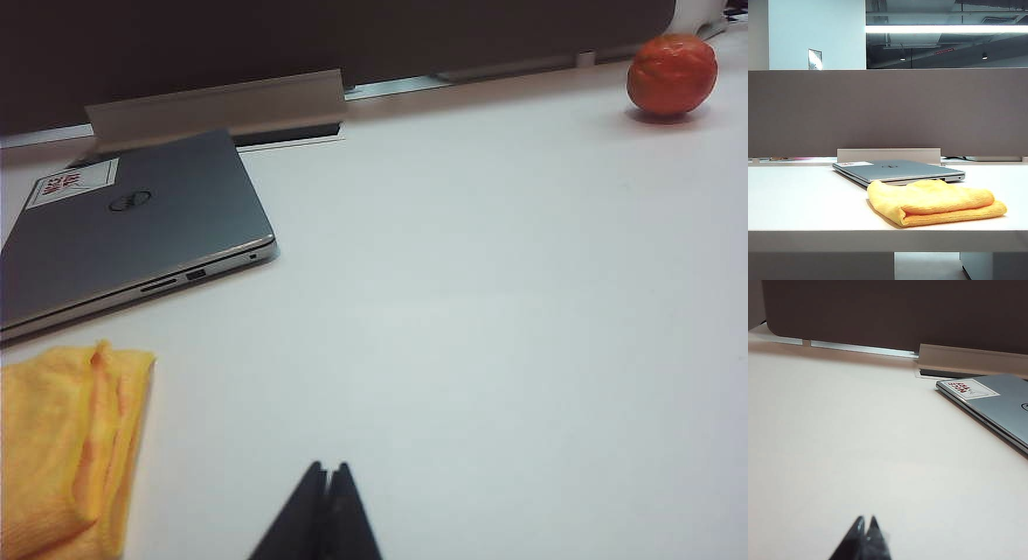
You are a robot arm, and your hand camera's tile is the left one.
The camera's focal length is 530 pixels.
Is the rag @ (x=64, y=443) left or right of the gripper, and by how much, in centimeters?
left: 15.2 cm
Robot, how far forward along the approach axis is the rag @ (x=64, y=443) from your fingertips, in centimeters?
11.9 cm
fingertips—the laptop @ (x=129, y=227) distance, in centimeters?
43.9 cm
